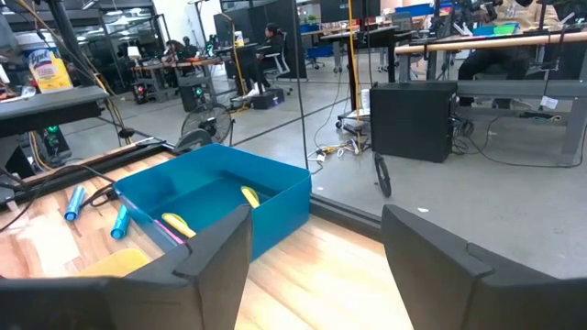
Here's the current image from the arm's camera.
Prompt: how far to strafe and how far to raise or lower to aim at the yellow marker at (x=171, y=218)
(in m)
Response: 0.182 m to the left, 0.164 m down

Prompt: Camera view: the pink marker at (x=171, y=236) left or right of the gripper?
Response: Left

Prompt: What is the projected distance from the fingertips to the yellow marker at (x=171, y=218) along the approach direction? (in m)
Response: 0.279 m

